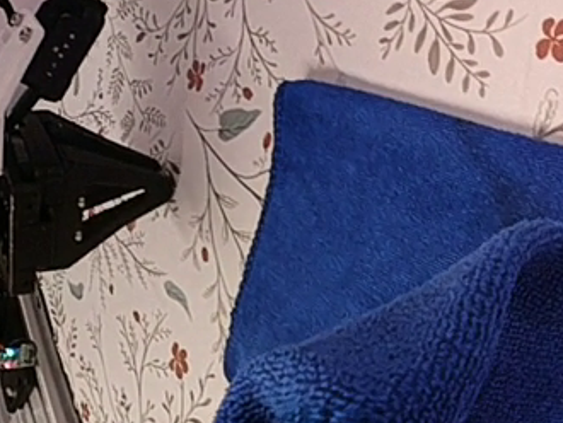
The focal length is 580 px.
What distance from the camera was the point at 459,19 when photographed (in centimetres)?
21.0

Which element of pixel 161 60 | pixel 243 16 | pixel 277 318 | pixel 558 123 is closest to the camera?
pixel 558 123

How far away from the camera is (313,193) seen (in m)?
0.25

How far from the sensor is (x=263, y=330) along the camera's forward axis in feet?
0.87

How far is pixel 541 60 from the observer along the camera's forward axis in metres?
0.19

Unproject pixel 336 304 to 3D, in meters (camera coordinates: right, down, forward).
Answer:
(0.023, 0.038, 0.238)

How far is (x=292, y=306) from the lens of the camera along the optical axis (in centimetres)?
25.5

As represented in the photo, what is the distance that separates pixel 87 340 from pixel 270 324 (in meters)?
0.19

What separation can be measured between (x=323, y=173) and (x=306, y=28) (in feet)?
0.24

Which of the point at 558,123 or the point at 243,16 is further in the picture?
the point at 243,16

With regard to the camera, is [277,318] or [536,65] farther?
[277,318]

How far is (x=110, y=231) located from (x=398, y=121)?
0.17m

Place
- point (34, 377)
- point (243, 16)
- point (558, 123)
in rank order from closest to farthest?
point (558, 123) → point (243, 16) → point (34, 377)

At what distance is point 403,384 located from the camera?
87 millimetres

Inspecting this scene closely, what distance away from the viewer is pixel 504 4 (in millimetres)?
196

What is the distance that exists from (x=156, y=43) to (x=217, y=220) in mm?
137

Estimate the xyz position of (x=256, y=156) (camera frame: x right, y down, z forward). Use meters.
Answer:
(-0.012, -0.027, 0.285)

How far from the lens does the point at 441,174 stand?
0.685 feet

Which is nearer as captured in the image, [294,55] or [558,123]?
[558,123]

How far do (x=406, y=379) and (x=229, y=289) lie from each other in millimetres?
209

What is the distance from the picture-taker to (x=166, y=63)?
0.35 m

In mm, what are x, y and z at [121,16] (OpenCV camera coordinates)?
(-116, -144, 400)

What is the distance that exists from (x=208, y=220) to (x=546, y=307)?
21.1 centimetres
